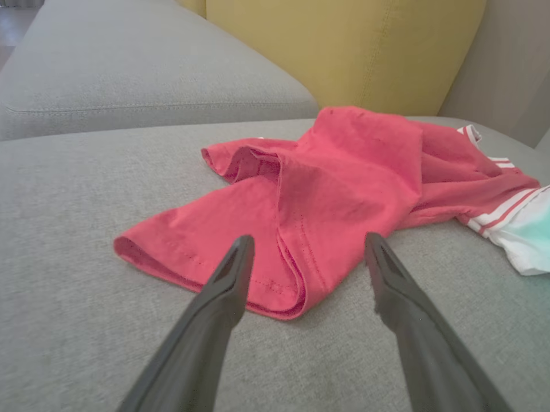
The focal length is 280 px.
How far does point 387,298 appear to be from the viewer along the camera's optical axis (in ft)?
0.256

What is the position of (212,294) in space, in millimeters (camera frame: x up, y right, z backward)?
(-25, -17, -79)

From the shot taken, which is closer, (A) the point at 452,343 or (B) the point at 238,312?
(A) the point at 452,343

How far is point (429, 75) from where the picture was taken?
0.590 metres

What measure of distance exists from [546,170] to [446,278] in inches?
14.54

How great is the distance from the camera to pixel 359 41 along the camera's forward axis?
53.7cm

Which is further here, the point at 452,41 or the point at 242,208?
the point at 452,41

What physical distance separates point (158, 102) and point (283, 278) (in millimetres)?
415

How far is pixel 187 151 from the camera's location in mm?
276

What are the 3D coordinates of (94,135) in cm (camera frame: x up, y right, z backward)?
(6.9, -17.7, -29.7)

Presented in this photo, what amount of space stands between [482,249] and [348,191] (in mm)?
128

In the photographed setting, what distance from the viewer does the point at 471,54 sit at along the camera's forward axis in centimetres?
61.3

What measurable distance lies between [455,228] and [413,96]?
0.494 m

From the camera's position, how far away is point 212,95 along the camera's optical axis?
1.663 feet

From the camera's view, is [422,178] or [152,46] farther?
[152,46]

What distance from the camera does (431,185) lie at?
0.232 metres

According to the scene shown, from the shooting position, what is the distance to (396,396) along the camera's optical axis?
0.124m
